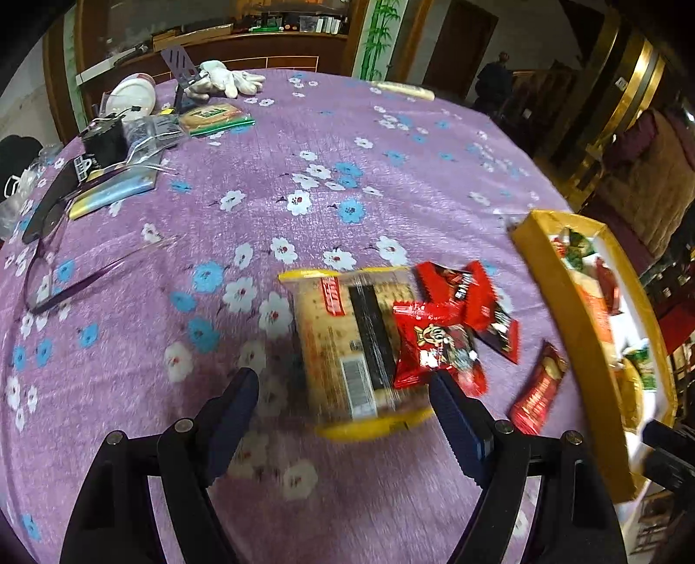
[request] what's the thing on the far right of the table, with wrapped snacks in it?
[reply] a yellow-edged box or tray
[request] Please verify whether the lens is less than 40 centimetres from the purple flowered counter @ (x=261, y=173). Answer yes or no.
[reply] yes
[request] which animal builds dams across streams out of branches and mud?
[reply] Beavers build dams out of branches and mud.
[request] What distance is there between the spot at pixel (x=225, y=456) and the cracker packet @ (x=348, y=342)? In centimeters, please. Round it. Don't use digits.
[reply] eight centimetres
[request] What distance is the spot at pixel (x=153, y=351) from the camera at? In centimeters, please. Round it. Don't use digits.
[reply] thirteen centimetres
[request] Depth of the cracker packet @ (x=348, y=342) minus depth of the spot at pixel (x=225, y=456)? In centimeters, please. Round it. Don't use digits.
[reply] six centimetres
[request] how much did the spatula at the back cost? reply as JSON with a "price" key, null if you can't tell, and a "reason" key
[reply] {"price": null, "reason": "can't tell the cost from a photo"}
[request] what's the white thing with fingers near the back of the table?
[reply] a white glove
